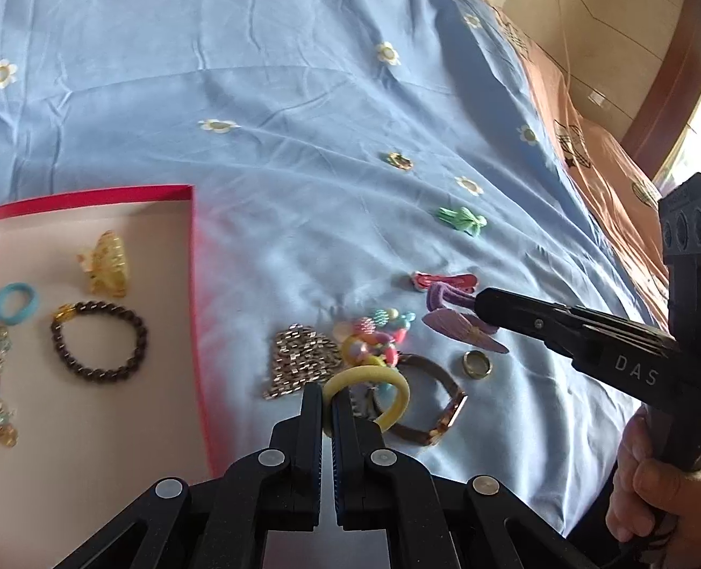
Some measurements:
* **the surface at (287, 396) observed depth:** 7 inches.
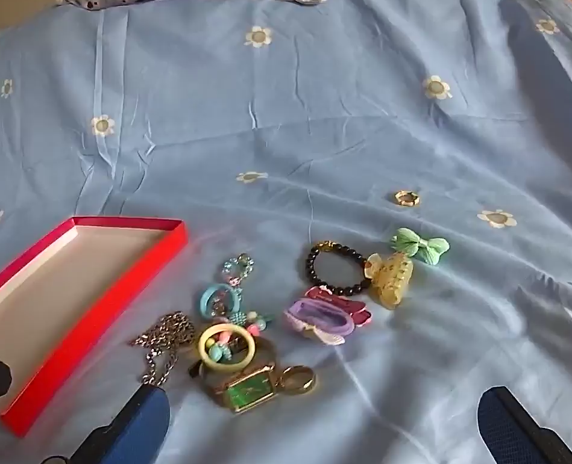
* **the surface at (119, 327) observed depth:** 13 inches.
